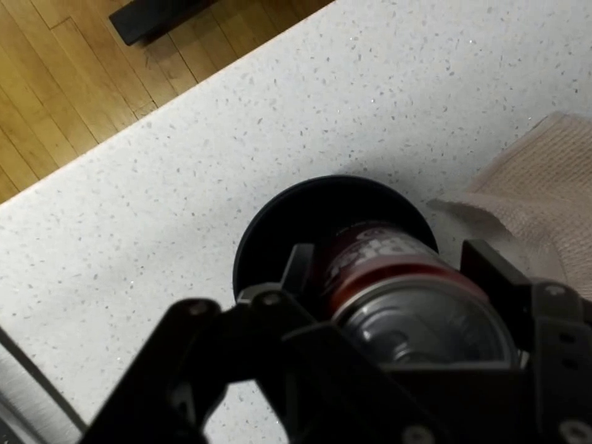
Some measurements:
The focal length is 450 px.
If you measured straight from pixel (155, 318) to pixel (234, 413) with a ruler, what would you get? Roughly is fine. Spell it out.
Ten centimetres
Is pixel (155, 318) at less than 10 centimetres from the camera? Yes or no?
No
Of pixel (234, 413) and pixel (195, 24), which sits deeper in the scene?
Pixel (195, 24)
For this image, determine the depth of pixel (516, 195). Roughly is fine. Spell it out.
Thirty-two centimetres
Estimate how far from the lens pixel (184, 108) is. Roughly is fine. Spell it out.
Twenty-nine centimetres
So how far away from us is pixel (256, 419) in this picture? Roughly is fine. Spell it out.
Thirty-five centimetres
